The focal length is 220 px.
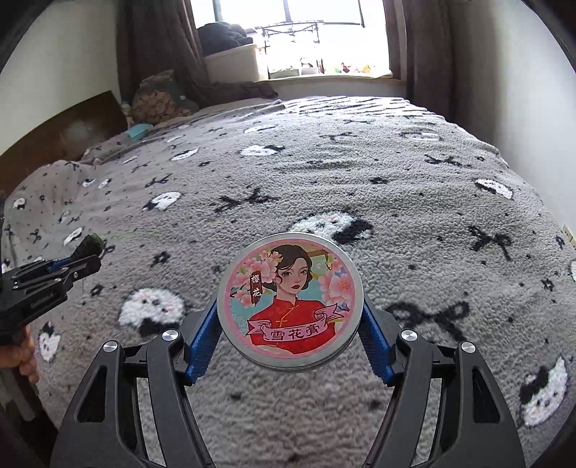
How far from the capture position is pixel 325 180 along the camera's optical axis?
0.33 m

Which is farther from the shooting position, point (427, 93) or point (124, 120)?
point (124, 120)

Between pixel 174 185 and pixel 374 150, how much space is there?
0.41 m

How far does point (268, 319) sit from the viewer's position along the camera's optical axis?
9.1 centimetres

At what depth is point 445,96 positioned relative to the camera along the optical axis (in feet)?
3.16

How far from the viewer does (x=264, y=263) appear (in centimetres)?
10.8

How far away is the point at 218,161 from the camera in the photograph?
45.1cm

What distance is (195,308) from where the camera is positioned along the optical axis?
0.19 meters

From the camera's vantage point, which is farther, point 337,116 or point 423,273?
point 337,116

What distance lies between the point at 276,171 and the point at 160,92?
4.914 feet

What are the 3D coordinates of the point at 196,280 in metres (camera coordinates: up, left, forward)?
(-0.047, 0.096, 0.218)

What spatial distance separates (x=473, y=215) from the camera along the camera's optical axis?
8.73 inches

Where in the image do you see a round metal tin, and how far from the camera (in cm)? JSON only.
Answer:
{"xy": [288, 300], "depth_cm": 9.5}

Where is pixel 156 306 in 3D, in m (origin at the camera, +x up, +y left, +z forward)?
(-0.074, 0.139, 0.197)

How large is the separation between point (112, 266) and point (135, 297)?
0.342ft

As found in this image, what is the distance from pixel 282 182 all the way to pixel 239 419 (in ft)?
1.01

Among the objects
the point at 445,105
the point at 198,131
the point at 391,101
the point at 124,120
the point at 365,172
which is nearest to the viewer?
the point at 365,172

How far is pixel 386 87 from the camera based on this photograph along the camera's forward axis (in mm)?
1142
